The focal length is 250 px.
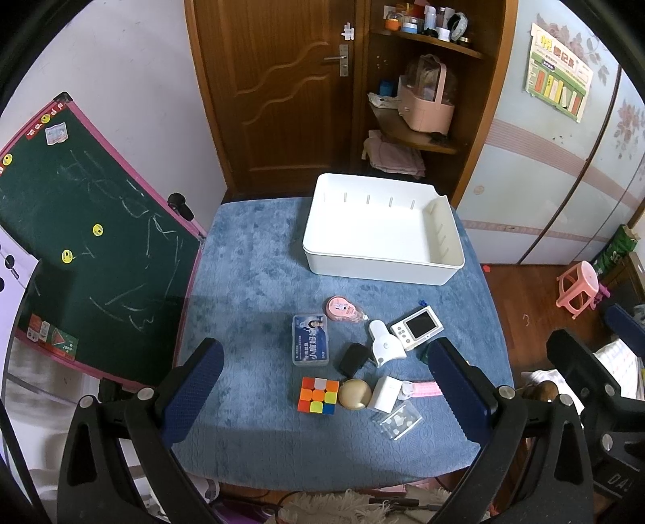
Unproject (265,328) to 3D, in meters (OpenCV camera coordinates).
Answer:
(-0.105, 0.105, 0.432)

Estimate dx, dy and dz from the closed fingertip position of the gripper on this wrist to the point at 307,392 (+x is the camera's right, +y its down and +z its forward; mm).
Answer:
(-23, 140, 193)

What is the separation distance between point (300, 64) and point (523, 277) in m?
1.80

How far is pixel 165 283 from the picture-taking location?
0.55 metres

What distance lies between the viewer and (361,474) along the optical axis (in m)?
0.29

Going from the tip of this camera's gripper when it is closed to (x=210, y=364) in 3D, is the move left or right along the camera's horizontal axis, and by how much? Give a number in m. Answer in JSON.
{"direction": "left", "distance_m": 0.048}

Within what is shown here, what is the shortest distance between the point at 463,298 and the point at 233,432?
1.645 ft

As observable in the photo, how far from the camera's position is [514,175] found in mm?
743

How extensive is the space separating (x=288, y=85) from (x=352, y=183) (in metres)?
0.91

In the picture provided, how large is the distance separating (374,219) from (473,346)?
0.36 m

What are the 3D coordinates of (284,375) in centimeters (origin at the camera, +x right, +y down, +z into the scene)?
(-6.6, 17.5, 38.5)

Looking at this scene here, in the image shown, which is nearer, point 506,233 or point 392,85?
point 392,85

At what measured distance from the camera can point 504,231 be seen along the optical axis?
1.03 meters

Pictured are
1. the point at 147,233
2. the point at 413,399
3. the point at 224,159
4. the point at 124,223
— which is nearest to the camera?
the point at 413,399

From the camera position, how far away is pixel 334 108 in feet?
3.70

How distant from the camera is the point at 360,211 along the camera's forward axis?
59.1 centimetres

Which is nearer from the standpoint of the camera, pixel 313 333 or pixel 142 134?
pixel 313 333

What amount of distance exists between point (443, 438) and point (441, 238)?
0.41m

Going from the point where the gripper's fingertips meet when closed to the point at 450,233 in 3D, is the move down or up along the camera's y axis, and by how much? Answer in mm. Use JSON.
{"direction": "up", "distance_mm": 111}

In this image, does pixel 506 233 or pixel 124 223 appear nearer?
pixel 124 223

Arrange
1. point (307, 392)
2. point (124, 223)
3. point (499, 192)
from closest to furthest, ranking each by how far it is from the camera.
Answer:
point (307, 392)
point (124, 223)
point (499, 192)

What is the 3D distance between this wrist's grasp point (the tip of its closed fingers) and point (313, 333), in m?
0.27

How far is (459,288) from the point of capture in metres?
0.47

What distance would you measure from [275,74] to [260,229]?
98.3cm

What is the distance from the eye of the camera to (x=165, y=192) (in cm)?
87.1

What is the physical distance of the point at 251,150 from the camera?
134.4 cm

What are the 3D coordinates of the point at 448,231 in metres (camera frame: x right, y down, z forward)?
(0.265, -0.081, 0.473)
